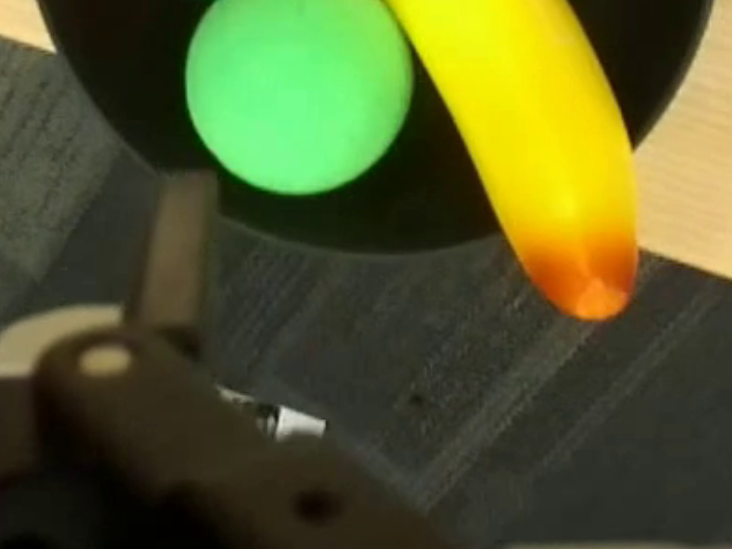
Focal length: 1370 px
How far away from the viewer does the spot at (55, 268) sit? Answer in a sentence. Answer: It's 1.426 m away.
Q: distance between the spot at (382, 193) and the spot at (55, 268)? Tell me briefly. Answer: About 1.105 m apart.
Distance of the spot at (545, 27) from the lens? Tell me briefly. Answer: Close to 0.318 m.
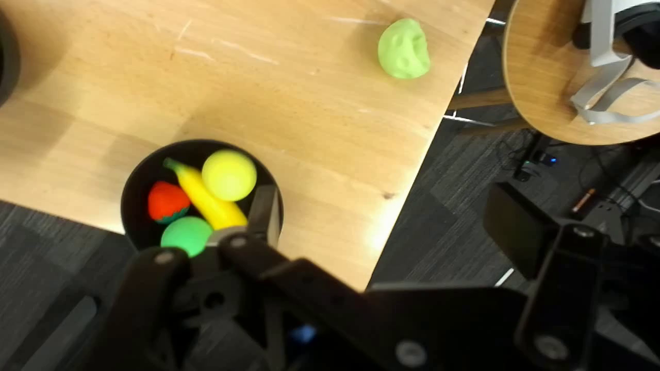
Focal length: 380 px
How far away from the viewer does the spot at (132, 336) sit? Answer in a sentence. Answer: It's 0.079 m away.
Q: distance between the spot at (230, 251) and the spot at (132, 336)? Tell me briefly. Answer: About 0.035 m apart.
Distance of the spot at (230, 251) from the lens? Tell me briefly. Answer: Close to 0.109 m.
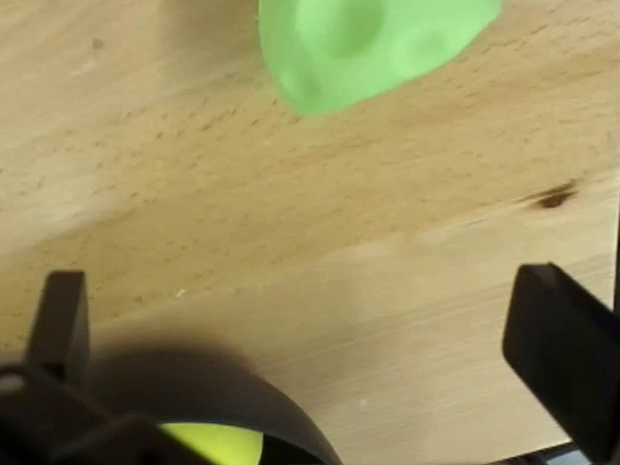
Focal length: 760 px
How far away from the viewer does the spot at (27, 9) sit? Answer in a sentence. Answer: It's 0.256 m away.
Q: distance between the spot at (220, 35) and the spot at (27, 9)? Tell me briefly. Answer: About 0.069 m apart.
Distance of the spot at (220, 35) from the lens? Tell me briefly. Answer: Close to 0.277 m.
